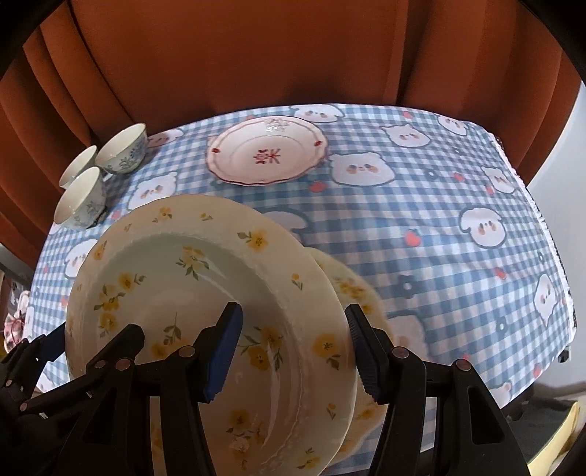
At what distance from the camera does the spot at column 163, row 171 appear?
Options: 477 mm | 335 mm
335 mm
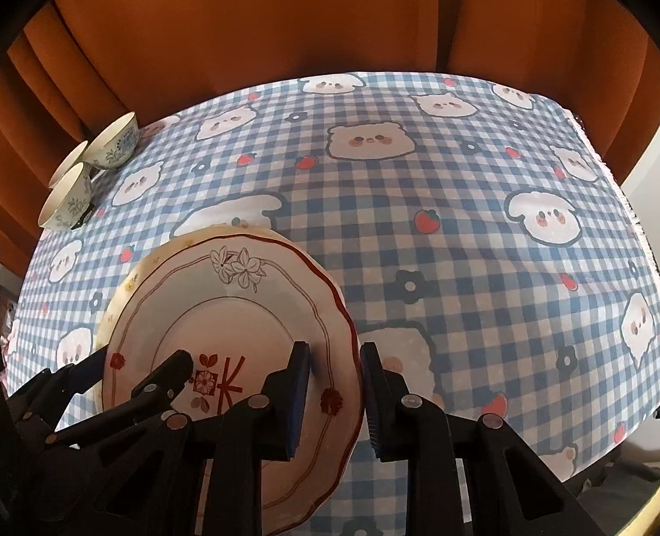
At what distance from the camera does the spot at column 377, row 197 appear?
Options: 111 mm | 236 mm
236 mm
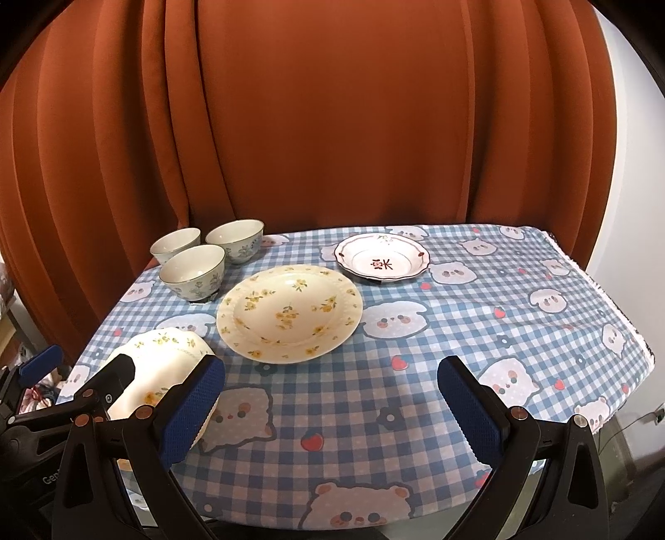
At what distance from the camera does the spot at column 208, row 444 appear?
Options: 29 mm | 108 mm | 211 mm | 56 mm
211 mm
